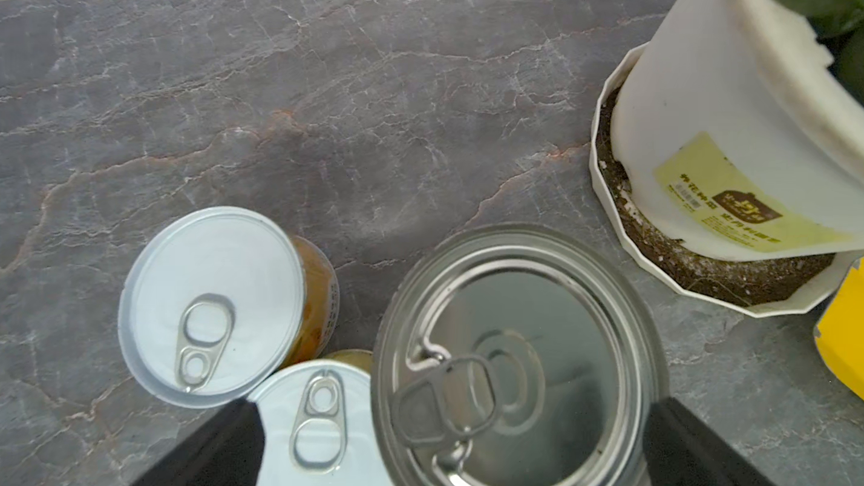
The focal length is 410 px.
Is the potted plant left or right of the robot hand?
right
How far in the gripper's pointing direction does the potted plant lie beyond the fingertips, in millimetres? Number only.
41
